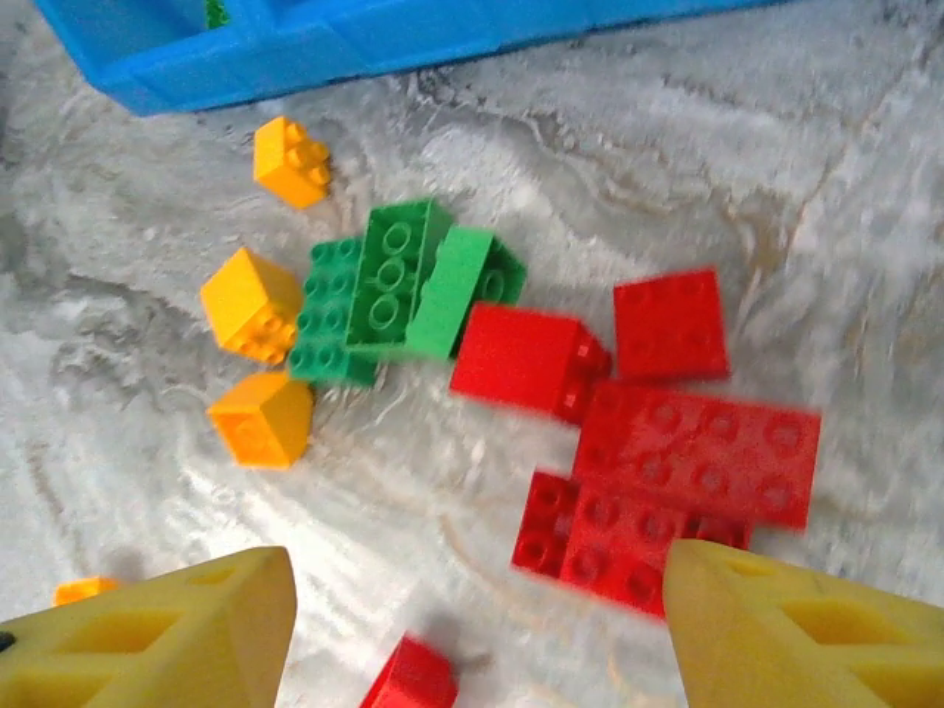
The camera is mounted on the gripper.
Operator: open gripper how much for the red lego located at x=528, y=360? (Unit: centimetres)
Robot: 3.1 centimetres
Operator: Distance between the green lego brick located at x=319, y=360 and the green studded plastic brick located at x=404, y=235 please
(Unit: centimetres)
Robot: They're about 6.2 centimetres apart.
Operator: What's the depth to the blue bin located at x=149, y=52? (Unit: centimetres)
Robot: That's 31.6 centimetres.
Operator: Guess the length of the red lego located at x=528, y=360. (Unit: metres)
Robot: I make the red lego located at x=528, y=360 about 0.047 metres.
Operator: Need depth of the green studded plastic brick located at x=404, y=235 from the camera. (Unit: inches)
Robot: About 9.4 inches.
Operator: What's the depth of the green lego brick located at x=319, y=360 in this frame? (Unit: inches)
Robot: Looks like 9.2 inches.
